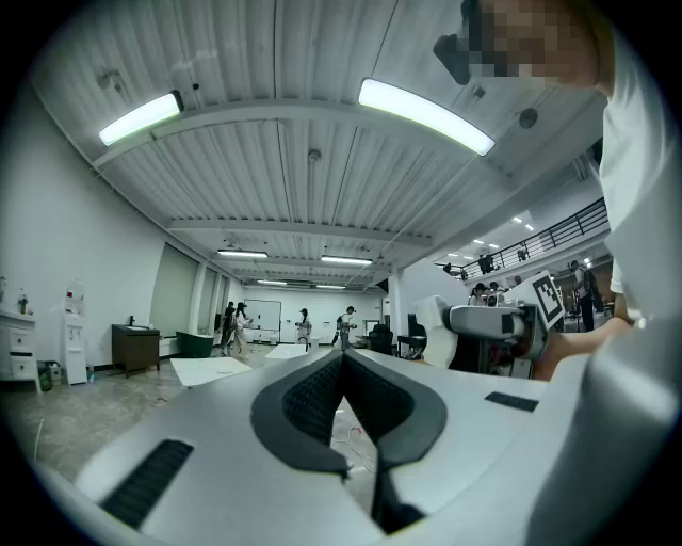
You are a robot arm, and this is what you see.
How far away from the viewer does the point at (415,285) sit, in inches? 189.8
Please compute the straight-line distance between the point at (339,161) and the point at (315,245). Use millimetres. 2396
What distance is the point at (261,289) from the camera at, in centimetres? 504.9
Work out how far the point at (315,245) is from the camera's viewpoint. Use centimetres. 388.5
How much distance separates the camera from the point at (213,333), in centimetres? 450.5
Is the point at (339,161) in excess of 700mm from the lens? yes
